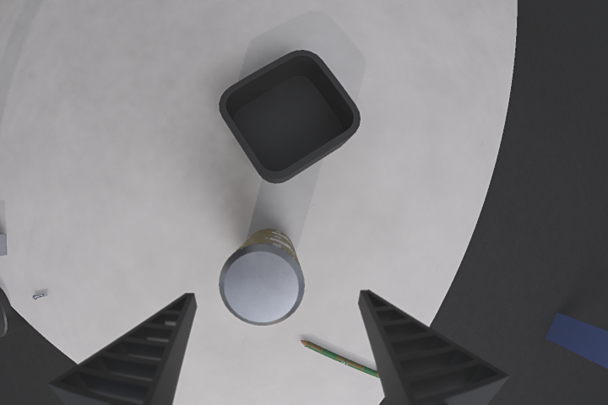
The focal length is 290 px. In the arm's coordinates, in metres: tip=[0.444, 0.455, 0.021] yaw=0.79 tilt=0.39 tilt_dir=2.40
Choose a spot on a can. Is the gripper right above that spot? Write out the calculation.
Can: pixel (263, 279)
Going straight down, the gripper lands at: (278, 271)
Error right in the image ≈ -0.009 m
Error up in the image ≈ -0.005 m
Image right, in the arm's axes = (cos(yaw), sin(yaw)) = (cos(0.79), sin(0.79)) = (0.704, 0.710)
Image up, in the arm's axes = (-sin(yaw), cos(yaw)) = (-0.710, 0.704)
Move = error right × image right + error up × image up = -0.009 × (0.704, 0.710) + (-0.005) × (-0.710, 0.704) = (-0.003, -0.010) m
Target = tip + move = (0.444, 0.455) + (-0.003, -0.010) = (0.441, 0.445) m
Length of the move = √((-0.003)² + (-0.010)²) = 0.010 m
Lined up (within 0.02 m)? 0.010 < 0.02, so yes
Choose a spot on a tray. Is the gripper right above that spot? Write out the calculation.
Tray: pixel (289, 115)
Going straight down, the gripper lands at: (278, 271)
Error right in the image ≈ 0.013 m
Error up in the image ≈ 0.136 m
Image right, in the arm's axes = (cos(yaw), sin(yaw)) = (cos(0.79), sin(0.79)) = (0.704, 0.710)
Image up, in the arm's axes = (-sin(yaw), cos(yaw)) = (-0.710, 0.704)
Move = error right × image right + error up × image up = 0.013 × (0.704, 0.710) + 0.136 × (-0.710, 0.704) = (-0.087, 0.105) m
Target = tip + move = (0.444, 0.455) + (-0.087, 0.105) = (0.357, 0.560) m
Length of the move = √((-0.087)² + 0.105²) = 0.136 m
Lined up (within 0.02 m)? 0.136 ≥ 0.02, so no
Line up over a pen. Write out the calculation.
Pen: pixel (339, 358)
Going straight down, the gripper lands at: (278, 271)
Error right in the image ≈ 0.067 m
Error up in the image ≈ -0.134 m
Image right, in the arm's axes = (cos(yaw), sin(yaw)) = (cos(0.79), sin(0.79)) = (0.704, 0.710)
Image up, in the arm's axes = (-sin(yaw), cos(yaw)) = (-0.710, 0.704)
Move = error right × image right + error up × image up = 0.067 × (0.704, 0.710) + (-0.134) × (-0.710, 0.704) = (0.142, -0.047) m
Target = tip + move = (0.444, 0.455) + (0.142, -0.047) = (0.586, 0.408) m
Length of the move = √(0.142² + (-0.047)²) = 0.150 m
Lined up to begin with (within 0.02 m)? 0.150 ≥ 0.02, so no
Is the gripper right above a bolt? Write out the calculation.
Bolt: pixel (35, 297)
Going straight down, the gripper lands at: (278, 271)
Error right in the image ≈ -0.347 m
Error up in the image ≈ -0.088 m
Image right, in the arm's axes = (cos(yaw), sin(yaw)) = (cos(0.79), sin(0.79)) = (0.704, 0.710)
Image up, in the arm's axes = (-sin(yaw), cos(yaw)) = (-0.710, 0.704)
Move = error right × image right + error up × image up = -0.347 × (0.704, 0.710) + (-0.088) × (-0.710, 0.704) = (-0.182, -0.308) m
Target = tip + move = (0.444, 0.455) + (-0.182, -0.308) = (0.262, 0.147) m
Length of the move = √((-0.182)² + (-0.308)²) = 0.358 m
Lined up (within 0.02 m)? 0.358 ≥ 0.02, so no
